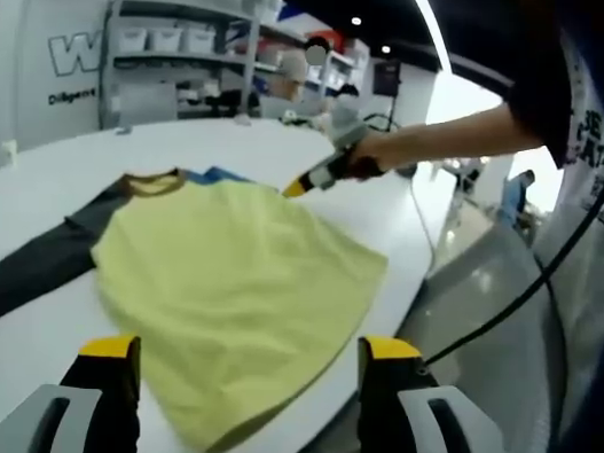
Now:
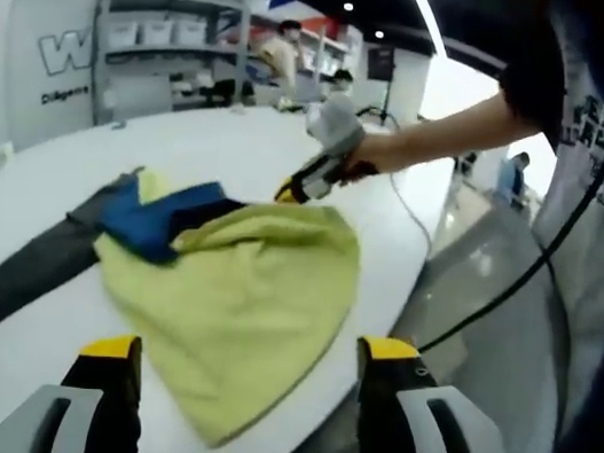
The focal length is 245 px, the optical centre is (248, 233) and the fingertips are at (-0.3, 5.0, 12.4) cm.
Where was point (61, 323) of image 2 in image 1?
[56, 326]
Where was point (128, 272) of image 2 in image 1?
[125, 278]
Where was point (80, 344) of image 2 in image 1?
[79, 344]
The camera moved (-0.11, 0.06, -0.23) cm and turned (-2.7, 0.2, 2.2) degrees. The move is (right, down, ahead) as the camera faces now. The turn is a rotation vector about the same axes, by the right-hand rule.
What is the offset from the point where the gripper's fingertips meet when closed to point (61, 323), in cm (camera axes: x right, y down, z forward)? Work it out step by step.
In image 1: (56, 326)
Lens distortion: too large to triangulate
Depth: about 18.5 cm
Right of the camera: about -19.4 cm
Down from the camera: about 9.4 cm
Offset = (right, down, depth) - fingertips = (-19.4, 9.4, 18.5) - (-0.3, 5.0, 12.4) = (-19.1, 4.4, 6.1) cm
Between the fingers? no
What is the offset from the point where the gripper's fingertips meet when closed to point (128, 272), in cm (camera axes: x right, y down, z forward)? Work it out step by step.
In image 1: (125, 278)
Lens distortion: too large to triangulate
Depth: about 24.5 cm
Right of the camera: about -13.2 cm
Down from the camera: about 4.3 cm
Offset = (right, down, depth) - fingertips = (-13.2, 4.3, 24.5) - (-0.3, 5.0, 12.4) = (-12.9, -0.7, 12.1) cm
Between the fingers? no
